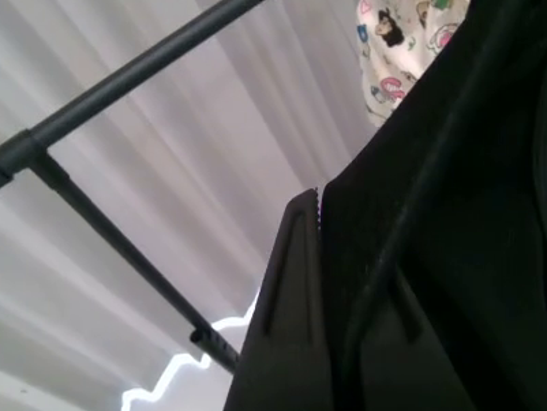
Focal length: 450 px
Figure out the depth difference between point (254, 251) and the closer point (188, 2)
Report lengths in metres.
0.48 m

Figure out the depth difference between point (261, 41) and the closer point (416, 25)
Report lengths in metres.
0.36 m

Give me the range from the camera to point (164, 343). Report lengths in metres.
1.40 m

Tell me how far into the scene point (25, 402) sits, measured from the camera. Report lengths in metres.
1.23 m

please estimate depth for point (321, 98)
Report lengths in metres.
1.27 m

